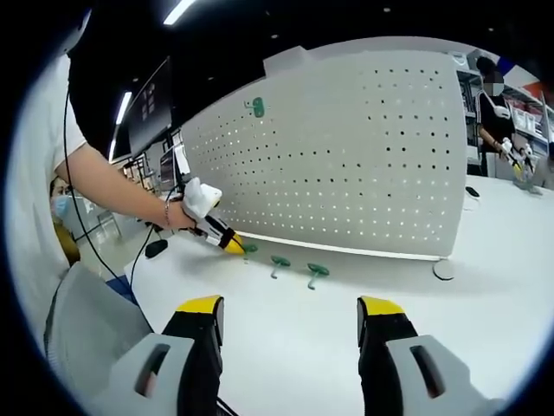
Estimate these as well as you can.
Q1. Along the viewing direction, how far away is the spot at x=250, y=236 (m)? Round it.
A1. 0.51 m.

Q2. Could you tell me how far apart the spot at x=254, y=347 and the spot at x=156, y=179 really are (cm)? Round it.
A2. 503 cm.

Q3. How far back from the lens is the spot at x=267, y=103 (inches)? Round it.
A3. 12 in.

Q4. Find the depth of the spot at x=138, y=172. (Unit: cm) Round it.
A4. 335 cm.

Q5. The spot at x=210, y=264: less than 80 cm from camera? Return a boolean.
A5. True

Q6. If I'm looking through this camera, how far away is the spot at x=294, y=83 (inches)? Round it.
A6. 11 in.

